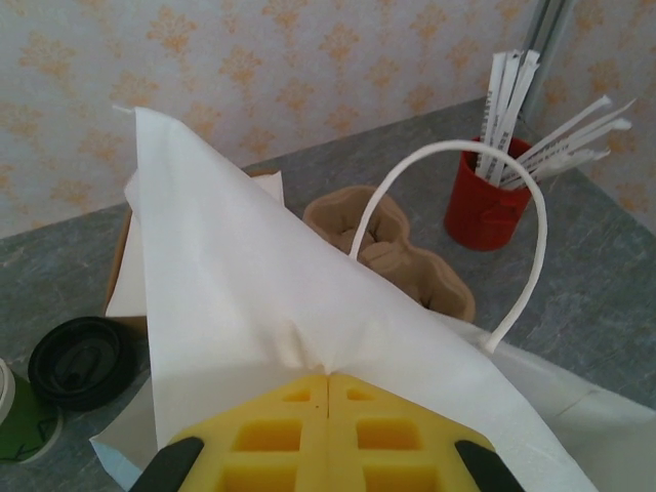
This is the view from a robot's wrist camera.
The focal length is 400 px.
Distance between point (273, 436) and the white napkin located at (236, 277) please Somewhere around 3.7 cm.
At what distance from the camera does the white napkin located at (236, 277) appear? Somewhere near 9.5 cm.
Which has the larger distance to the camera, point (340, 194) or point (299, 190)? That would be point (299, 190).
What depth would a depth sensor at the camera report for point (193, 15)? 47.8 cm or so.
Estimate depth: point (48, 361). The camera is 41.6 cm from point (48, 361).
How far away does point (273, 436) sit from the point where this was shot? I'd say 7.2 cm.
